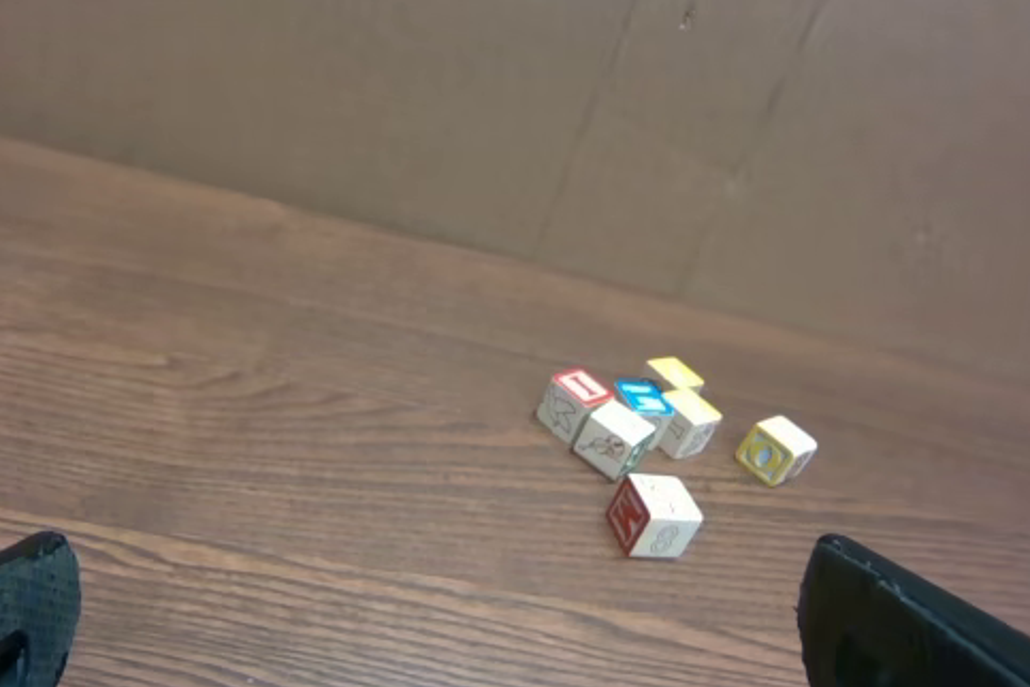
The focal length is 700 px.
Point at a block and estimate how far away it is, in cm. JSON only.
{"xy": [651, 515], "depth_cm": 33.4}
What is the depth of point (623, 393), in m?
0.423
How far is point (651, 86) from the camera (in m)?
0.566
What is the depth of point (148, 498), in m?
0.301
